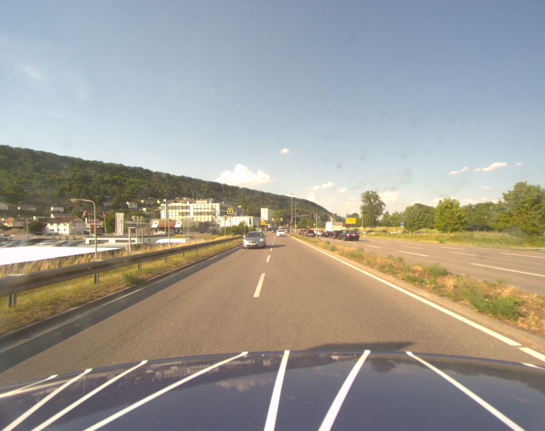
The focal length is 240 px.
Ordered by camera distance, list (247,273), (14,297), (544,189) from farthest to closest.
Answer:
1. (544,189)
2. (247,273)
3. (14,297)

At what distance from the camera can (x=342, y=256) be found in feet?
37.0

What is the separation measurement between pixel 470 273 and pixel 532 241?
22.3 m

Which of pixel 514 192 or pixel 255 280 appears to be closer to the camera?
pixel 255 280

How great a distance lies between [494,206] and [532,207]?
15.1 ft

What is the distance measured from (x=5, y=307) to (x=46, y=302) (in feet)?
2.78

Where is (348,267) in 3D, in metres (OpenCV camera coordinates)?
(3.12, 2.13, 9.36)

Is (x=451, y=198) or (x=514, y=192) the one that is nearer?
(x=514, y=192)

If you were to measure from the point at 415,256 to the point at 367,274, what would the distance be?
7013 millimetres

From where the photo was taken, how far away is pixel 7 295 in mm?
4246

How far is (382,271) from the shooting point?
24.6 ft

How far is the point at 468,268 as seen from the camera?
8797mm

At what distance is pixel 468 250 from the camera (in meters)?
17.6

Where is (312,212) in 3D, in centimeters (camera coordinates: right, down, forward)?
(1206, -75, 7017)

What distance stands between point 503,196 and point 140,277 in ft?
149

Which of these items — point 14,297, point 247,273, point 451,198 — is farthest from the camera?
point 451,198

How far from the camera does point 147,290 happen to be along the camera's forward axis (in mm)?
7027

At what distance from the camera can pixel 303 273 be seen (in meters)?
8.65

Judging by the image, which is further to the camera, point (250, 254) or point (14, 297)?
point (250, 254)

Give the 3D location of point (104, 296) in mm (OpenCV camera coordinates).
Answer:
(-4178, 2037, 6083)

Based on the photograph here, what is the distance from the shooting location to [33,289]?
15.4 ft

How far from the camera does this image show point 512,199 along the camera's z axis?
31.2 metres

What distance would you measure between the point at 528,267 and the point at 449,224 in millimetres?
44778
